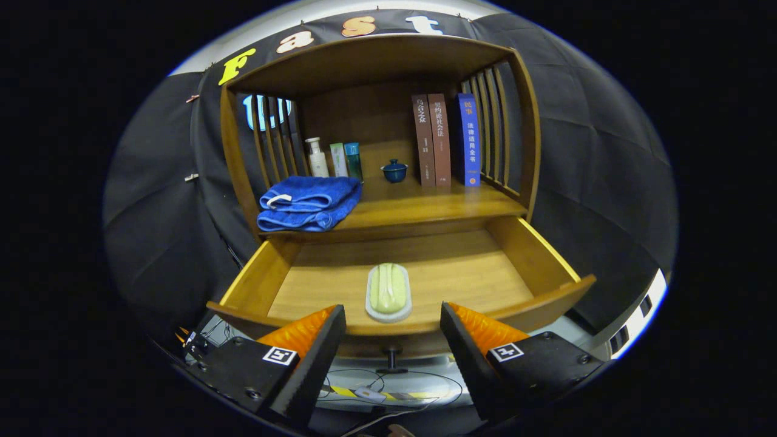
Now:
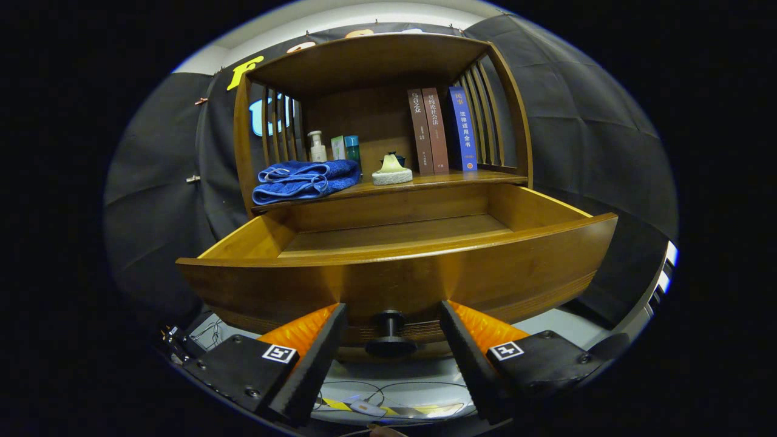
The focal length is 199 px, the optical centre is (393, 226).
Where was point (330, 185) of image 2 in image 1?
[333, 217]
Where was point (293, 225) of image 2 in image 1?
[299, 240]
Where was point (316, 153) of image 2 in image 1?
[315, 162]
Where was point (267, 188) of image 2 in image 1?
[271, 216]
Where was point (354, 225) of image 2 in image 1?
[357, 238]
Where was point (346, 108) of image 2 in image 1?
[345, 108]
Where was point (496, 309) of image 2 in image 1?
hidden
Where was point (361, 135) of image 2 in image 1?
[361, 138]
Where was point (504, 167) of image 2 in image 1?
[508, 190]
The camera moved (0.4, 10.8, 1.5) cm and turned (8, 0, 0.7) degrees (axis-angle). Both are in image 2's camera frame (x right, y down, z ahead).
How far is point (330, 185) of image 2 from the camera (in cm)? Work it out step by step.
Same point in image 1: (333, 217)
Lens distortion: too large to triangulate
Depth ≈ 31.2 cm
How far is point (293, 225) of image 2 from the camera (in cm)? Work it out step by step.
Same point in image 1: (299, 240)
Lens distortion: too large to triangulate
Depth ≈ 45.6 cm
